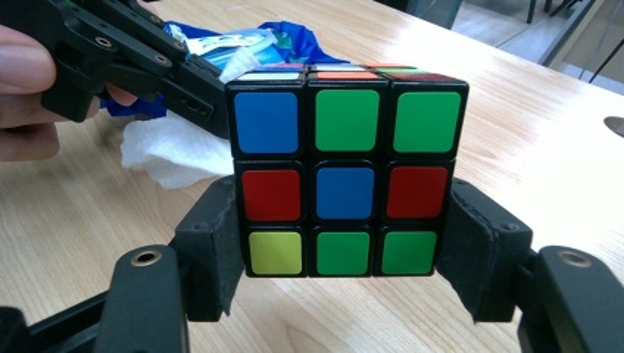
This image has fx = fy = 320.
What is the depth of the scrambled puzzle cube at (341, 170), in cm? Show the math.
Actual span: about 5.5 cm
Opposite edges: (236, 170), (452, 170)
Apparent span = 452 - 236 = 216 px
Distance from the camera = focal length * actual span / apparent span = 320 * 5.5 / 216 = 8.1 cm
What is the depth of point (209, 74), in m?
0.162
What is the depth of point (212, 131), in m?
0.164
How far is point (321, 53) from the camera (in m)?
0.313
